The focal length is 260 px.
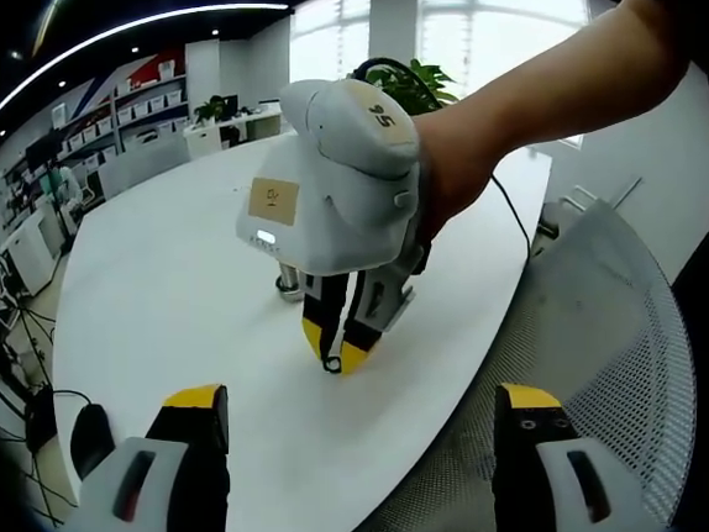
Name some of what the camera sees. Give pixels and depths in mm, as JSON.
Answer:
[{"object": "small washer", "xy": [331, 367], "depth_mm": 220}]

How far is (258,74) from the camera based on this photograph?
11.641 feet

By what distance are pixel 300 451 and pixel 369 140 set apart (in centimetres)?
20.2

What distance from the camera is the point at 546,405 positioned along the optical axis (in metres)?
0.072

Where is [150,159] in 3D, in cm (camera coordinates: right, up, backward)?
(-91.0, 48.8, -83.4)

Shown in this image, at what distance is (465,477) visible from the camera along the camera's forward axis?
133mm

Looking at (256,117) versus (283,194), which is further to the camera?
(256,117)

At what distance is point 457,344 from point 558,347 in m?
0.110

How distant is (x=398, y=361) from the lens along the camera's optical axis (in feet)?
0.743

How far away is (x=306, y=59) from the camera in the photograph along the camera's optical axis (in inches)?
123.98

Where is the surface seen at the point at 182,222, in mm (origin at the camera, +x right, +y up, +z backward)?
(-351, 92, -446)

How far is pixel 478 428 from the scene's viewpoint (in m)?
0.166

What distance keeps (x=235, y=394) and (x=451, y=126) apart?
25.8cm

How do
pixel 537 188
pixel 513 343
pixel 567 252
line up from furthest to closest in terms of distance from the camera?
pixel 537 188, pixel 567 252, pixel 513 343

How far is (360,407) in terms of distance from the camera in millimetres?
190

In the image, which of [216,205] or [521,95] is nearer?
[521,95]

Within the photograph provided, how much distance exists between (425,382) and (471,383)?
45mm

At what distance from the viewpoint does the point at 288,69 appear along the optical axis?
130.40 inches
